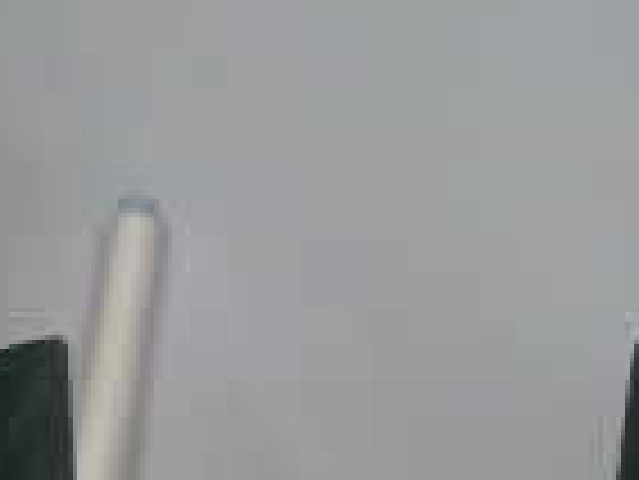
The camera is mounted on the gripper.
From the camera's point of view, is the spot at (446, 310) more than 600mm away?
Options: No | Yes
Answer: No
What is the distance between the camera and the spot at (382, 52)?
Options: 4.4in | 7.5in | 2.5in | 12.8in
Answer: 12.8in
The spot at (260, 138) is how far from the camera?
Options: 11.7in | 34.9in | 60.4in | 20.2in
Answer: 11.7in
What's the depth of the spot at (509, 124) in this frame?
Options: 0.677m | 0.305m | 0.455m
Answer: 0.305m
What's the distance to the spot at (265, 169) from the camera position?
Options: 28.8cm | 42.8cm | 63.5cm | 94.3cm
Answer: 28.8cm
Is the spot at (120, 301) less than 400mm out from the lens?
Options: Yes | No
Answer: Yes
